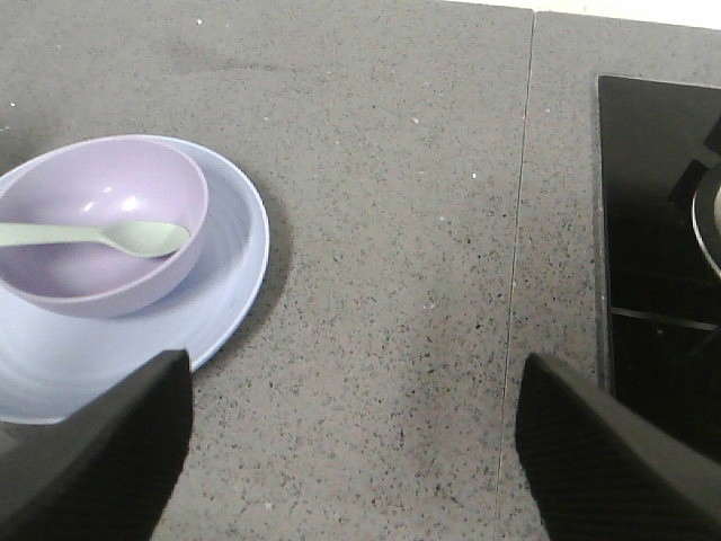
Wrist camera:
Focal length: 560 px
Q1. Can you see if the bowl at 104,180 is left of the fingertips? Yes or no?
A1. Yes.

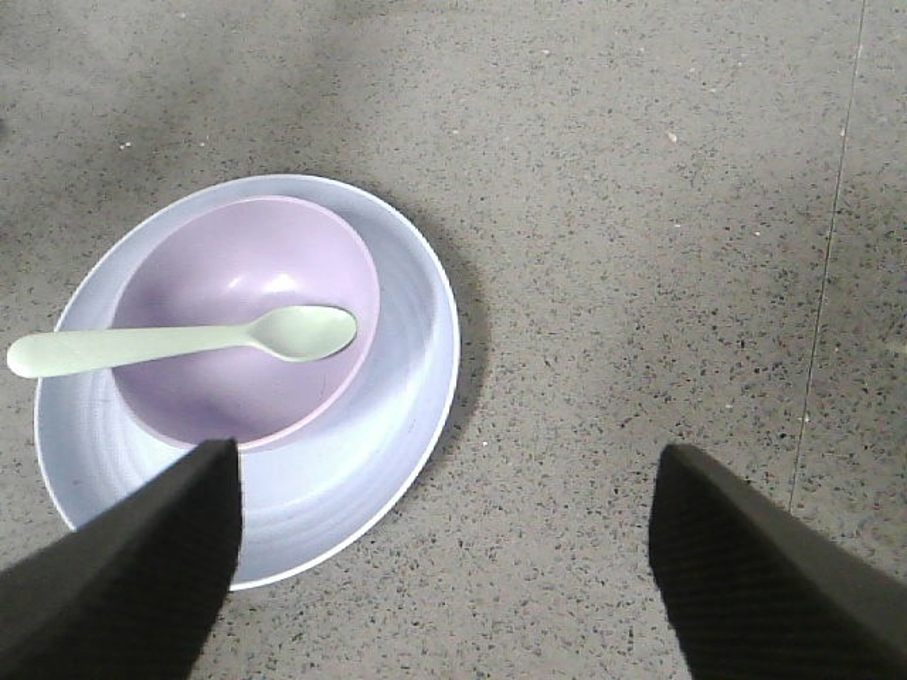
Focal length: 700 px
Q2. Can you see if the bowl at 252,255 is left of the fingertips? Yes or no?
A2. Yes.

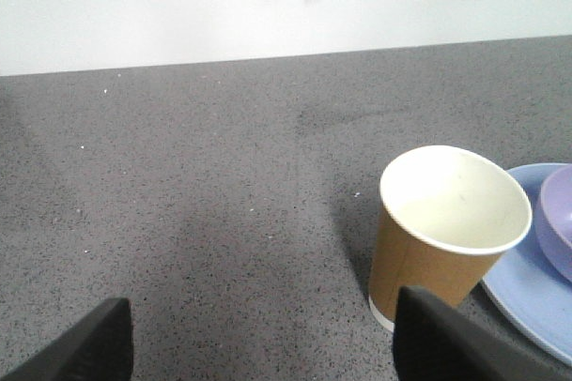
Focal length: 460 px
Q3. Can you see if the cup at 454,211 is left of the fingertips? Yes or no?
A3. No.

